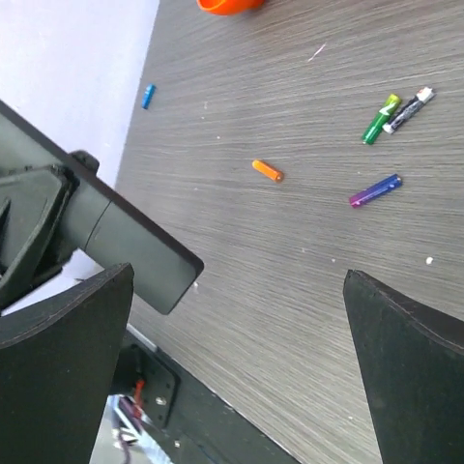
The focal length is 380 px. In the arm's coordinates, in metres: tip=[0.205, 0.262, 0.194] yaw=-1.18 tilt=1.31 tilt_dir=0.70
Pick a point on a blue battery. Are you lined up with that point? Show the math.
Blue battery: at (391, 183)
Spot straight below the gripper: (429, 308)
Offset right in the picture ~ -0.010 m
Offset up in the picture ~ 0.094 m
Picture right, in the arm's axes = (cos(yaw), sin(yaw)) = (cos(-1.18), sin(-1.18)) = (0.381, -0.925)
Picture up, in the arm's axes = (-sin(yaw), cos(yaw)) = (0.925, 0.381)
Move = offset right * picture right + offset up * picture up = -0.010 * (0.381, -0.925) + 0.094 * (0.925, 0.381) = (0.083, 0.045) m
Target = tip + move = (0.205, 0.262) + (0.083, 0.045) = (0.288, 0.307) m
Distance to move = sqrt(0.083**2 + 0.045**2) = 0.094 m
Lined up (within 0.02 m)? 0.094 >= 0.02, so no
